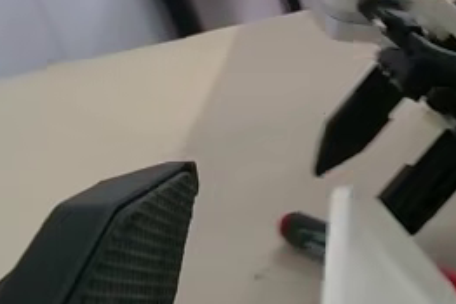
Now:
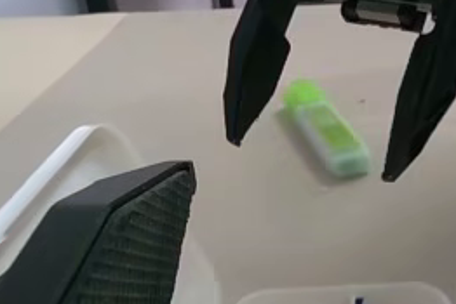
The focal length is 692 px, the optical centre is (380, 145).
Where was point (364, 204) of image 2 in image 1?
out of view
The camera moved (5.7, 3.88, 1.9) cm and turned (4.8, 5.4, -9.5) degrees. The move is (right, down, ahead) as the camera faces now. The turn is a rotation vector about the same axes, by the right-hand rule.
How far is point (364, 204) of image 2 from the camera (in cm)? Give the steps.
Match in image 1: out of view, so can't triangulate
Estimated depth: about 36.1 cm
